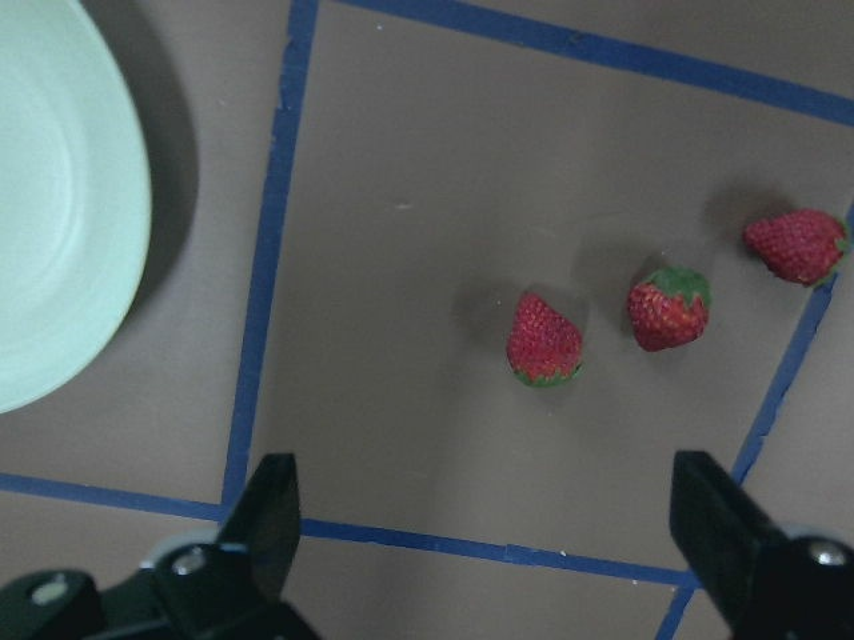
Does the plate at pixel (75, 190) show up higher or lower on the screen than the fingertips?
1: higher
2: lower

1

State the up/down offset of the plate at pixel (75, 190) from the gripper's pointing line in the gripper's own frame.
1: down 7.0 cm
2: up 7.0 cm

2

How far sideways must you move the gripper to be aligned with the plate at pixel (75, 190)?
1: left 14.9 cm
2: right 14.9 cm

1

